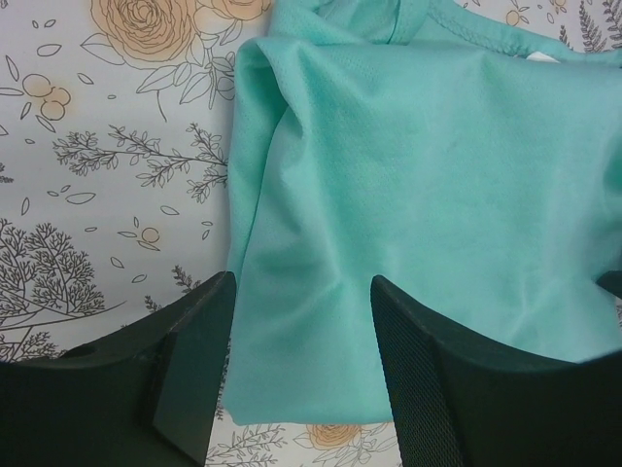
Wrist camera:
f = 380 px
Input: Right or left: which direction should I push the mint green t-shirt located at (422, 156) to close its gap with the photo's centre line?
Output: Left
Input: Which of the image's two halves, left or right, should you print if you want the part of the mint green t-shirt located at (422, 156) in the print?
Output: Right
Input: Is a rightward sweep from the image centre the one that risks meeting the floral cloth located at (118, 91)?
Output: No
